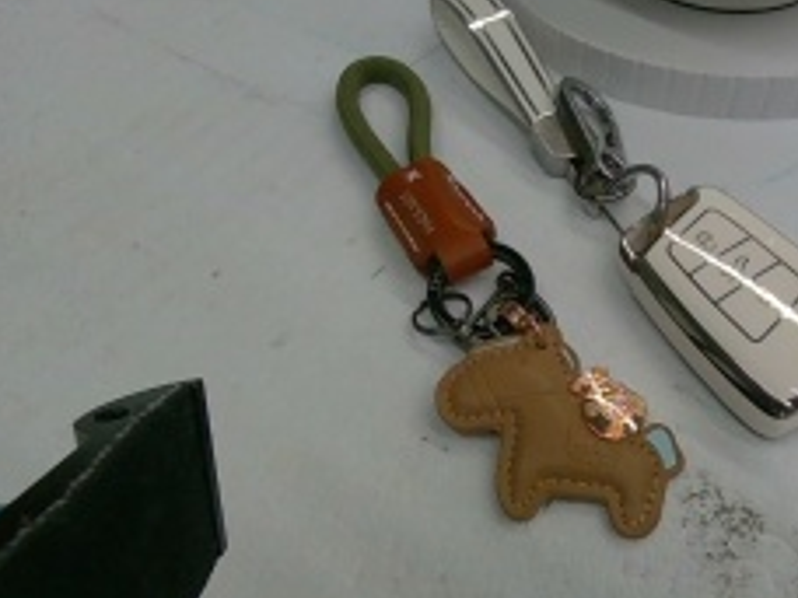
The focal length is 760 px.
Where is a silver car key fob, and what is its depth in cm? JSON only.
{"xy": [778, 333], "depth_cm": 16.9}
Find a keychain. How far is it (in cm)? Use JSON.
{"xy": [586, 452], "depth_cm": 16.3}
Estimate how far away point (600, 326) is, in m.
0.191
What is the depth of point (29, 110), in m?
0.251
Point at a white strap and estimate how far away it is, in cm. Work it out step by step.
Pixel: (477, 29)
Opposite edges: (488, 93), (534, 56)
Apparent size = sqrt((534 - 488)**2 + (93 - 56)**2) = 59 px
True size ~ 1.8 cm
Distance from the camera = focal length * true size / apparent size = 760 * 1.8 / 59 = 23.2 cm
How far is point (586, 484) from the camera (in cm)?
16.2
